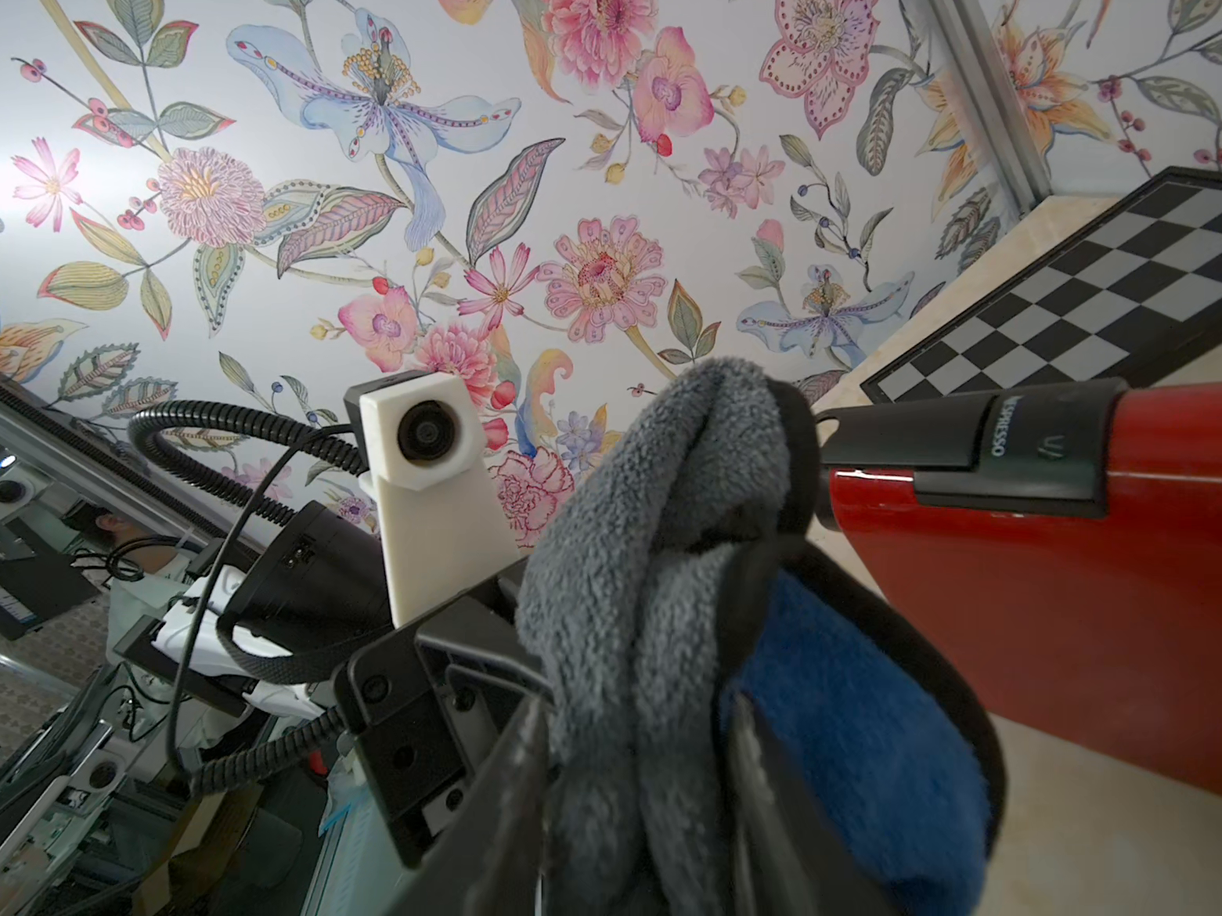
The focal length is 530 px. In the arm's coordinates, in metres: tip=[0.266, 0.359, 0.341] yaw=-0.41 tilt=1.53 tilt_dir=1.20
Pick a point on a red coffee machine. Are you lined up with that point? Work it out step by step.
Red coffee machine: at (1122, 546)
Spot straight below the gripper: (639, 728)
Gap right in the image ≈ 0.113 m
Gap up in the image ≈ 0.096 m
Image right, in the arm's axes = (cos(yaw), sin(yaw)) = (cos(-0.41), sin(-0.41)) = (0.917, -0.399)
Image up, in the arm's axes = (-sin(yaw), cos(yaw)) = (0.399, 0.917)
Move = gap right × image right + gap up × image up = 0.113 × (0.917, -0.399) + 0.096 × (0.399, 0.917) = (0.142, 0.043) m
Goal = tip + move = (0.266, 0.359) + (0.142, 0.043) = (0.408, 0.402) m
Length of the move = √(0.142² + 0.043²) = 0.148 m
Lined up (within 0.02 m)? 0.148 ≥ 0.02, so no
